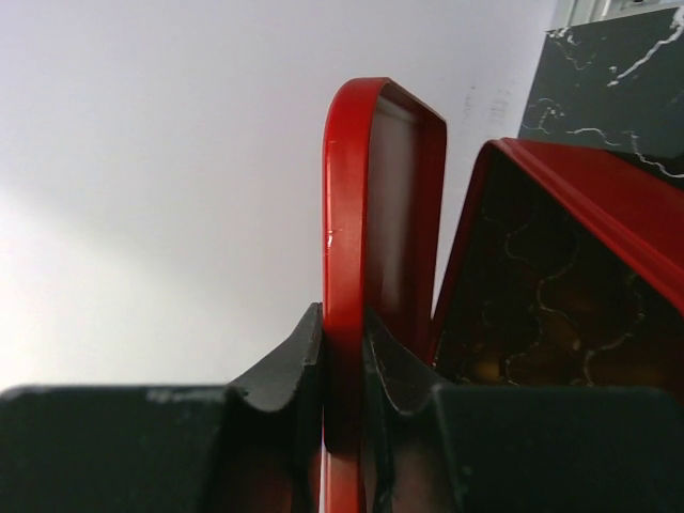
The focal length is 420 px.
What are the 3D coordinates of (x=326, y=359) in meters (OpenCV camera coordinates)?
(-0.005, 0.027, 0.115)

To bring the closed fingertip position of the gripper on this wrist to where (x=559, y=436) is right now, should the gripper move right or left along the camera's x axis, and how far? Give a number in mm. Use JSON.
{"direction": "right", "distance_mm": 18}

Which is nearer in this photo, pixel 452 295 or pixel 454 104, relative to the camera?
pixel 452 295

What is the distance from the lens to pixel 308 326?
0.395ft

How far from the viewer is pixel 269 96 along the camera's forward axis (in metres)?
0.34

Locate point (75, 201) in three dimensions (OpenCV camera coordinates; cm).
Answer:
(-25.0, -5.5, 38.2)

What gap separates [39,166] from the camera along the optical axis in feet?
1.21

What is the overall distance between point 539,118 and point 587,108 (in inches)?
2.30

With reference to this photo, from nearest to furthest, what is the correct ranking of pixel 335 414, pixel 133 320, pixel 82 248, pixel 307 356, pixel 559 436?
pixel 559 436
pixel 307 356
pixel 335 414
pixel 82 248
pixel 133 320

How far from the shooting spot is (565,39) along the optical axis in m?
0.27

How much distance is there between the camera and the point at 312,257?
1.330ft

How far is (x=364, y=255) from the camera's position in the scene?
0.11 meters

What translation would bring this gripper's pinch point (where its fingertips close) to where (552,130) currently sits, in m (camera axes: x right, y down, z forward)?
(0.138, -0.106, 0.127)

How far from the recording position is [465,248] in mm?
259

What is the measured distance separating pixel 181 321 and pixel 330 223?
37.5 centimetres

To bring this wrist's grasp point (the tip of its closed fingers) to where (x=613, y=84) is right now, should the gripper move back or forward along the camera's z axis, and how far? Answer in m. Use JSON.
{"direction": "forward", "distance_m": 0.067}

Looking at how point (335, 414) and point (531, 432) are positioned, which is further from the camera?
point (335, 414)

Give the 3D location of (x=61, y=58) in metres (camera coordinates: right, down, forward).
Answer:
(-0.228, -0.163, 0.332)

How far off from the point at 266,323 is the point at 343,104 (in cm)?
35.4

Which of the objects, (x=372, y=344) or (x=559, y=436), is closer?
(x=559, y=436)

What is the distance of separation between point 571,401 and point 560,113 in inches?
11.16

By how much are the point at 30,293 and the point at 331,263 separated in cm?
44.4

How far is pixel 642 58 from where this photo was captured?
0.20 meters

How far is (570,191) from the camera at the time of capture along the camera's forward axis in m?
0.15

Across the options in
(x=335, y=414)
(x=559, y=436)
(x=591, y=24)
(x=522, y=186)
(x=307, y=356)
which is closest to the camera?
(x=559, y=436)

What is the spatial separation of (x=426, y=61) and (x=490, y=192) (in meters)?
0.16

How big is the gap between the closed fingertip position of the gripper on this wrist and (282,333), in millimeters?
307
